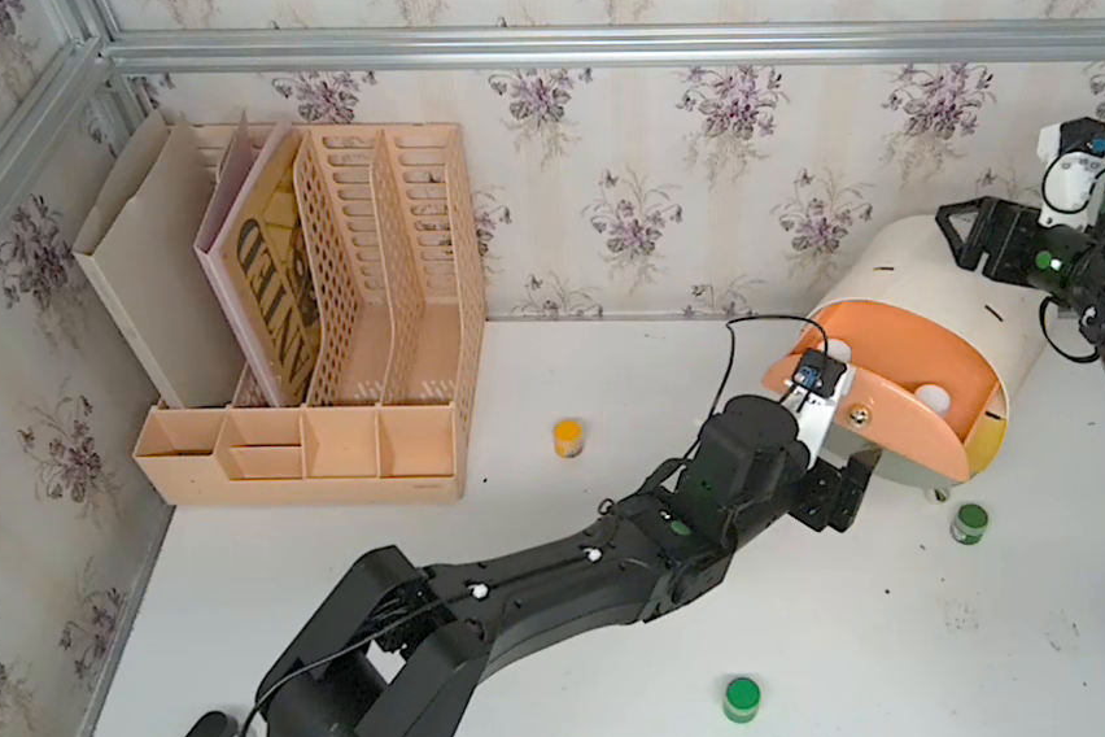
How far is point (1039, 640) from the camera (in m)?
0.95
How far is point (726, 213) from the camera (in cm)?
115.1
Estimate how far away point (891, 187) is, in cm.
113.2
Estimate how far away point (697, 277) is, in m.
1.23
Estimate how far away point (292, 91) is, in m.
1.04
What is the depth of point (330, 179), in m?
1.09
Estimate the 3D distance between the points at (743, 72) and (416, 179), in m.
0.40
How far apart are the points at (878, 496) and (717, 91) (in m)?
0.48
